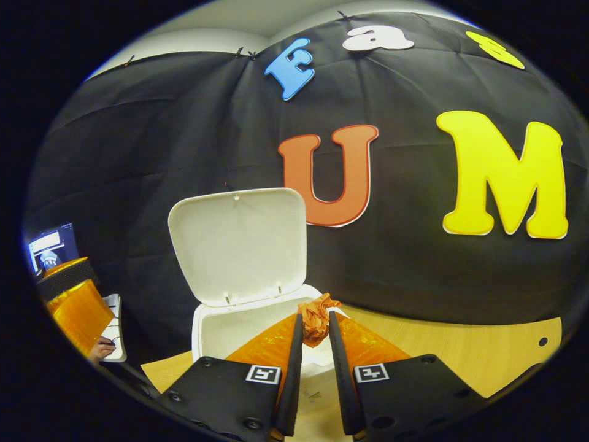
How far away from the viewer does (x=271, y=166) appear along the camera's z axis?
26.50 inches

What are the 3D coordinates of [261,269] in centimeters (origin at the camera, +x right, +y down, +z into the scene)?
(-5.2, 8.5, 29.4)

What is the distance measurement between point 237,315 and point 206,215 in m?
0.19

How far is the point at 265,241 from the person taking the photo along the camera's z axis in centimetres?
28.7

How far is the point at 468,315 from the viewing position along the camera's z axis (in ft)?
1.01

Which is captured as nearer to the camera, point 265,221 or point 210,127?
point 265,221

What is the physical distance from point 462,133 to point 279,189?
16.18 inches

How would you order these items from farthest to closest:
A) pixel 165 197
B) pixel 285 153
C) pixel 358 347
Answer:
1. pixel 165 197
2. pixel 285 153
3. pixel 358 347

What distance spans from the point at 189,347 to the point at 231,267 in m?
0.97

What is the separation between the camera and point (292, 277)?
0.32 m

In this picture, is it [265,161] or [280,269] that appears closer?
[280,269]

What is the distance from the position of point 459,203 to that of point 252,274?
436 mm

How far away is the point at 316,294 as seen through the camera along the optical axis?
0.976 ft

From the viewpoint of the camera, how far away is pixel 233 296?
28.3cm

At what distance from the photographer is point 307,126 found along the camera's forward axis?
1.796ft

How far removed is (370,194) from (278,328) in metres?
0.42

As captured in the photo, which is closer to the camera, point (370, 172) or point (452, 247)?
point (452, 247)

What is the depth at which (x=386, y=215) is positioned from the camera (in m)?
0.43

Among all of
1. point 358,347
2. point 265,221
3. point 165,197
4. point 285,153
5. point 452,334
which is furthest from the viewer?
point 165,197

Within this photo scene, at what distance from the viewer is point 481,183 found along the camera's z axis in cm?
25.8

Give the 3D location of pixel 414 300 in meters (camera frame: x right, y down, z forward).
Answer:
(0.316, 0.243, 0.413)

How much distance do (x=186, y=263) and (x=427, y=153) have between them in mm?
510

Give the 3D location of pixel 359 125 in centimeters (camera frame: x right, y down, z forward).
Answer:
(16.0, -28.2, 43.0)
